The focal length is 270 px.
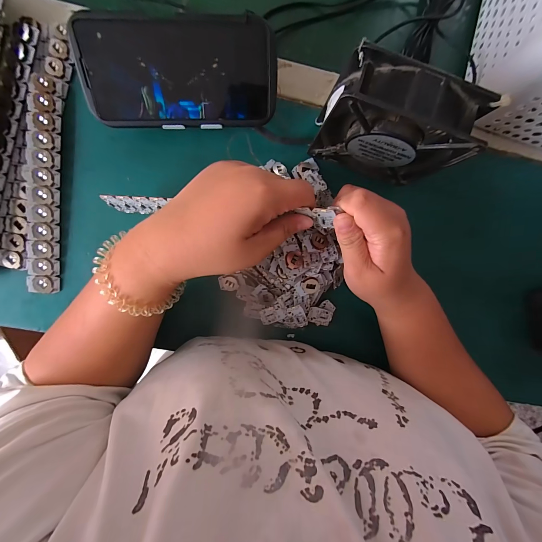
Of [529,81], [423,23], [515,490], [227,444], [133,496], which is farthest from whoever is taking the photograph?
[423,23]

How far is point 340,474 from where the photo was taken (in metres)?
0.18

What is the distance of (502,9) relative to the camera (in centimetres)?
27.3

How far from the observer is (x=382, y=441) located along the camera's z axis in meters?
0.19

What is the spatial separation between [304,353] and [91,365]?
7.40 inches

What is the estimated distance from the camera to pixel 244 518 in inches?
5.73

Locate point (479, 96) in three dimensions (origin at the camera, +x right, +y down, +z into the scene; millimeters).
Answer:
(157, -132, 203)

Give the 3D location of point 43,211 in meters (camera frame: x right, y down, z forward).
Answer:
(-0.232, -0.061, 0.275)

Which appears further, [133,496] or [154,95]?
[154,95]

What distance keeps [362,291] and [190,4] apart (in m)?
0.36

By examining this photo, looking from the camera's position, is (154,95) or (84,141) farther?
(84,141)

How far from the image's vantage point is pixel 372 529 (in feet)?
0.51

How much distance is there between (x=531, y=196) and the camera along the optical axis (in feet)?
1.14

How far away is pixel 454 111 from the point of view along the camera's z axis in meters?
0.21

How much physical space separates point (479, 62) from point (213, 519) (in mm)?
466

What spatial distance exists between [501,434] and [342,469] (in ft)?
0.61

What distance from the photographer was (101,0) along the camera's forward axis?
280mm

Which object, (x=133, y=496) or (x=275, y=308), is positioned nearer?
(x=133, y=496)

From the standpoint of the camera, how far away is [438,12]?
0.30 metres

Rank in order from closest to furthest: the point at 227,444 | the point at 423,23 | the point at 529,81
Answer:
the point at 227,444 → the point at 529,81 → the point at 423,23

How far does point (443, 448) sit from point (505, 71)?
340 millimetres

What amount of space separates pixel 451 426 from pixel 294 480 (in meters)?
0.14

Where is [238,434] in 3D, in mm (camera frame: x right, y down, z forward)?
(-21, 106, 175)
